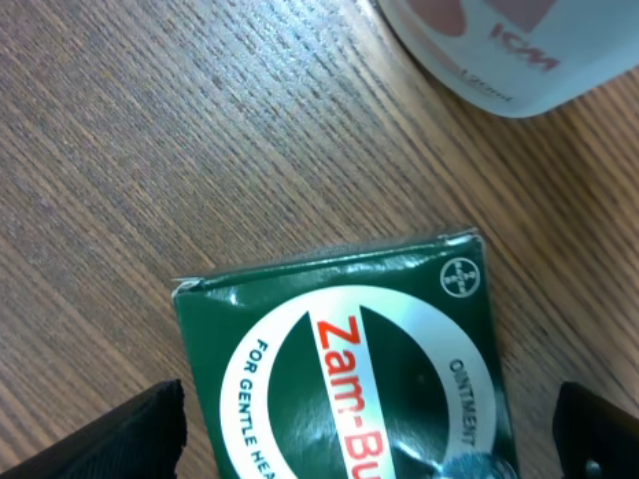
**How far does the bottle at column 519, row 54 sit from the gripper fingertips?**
0.073 metres.

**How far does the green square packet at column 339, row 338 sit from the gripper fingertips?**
0.017 metres.

